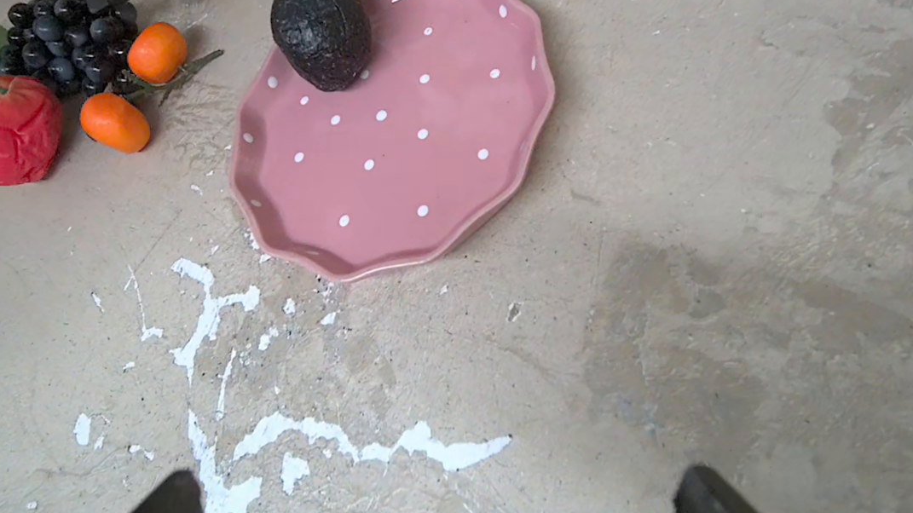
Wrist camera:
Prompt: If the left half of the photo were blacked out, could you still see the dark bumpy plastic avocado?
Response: no

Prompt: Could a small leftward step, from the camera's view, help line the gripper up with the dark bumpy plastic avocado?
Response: yes

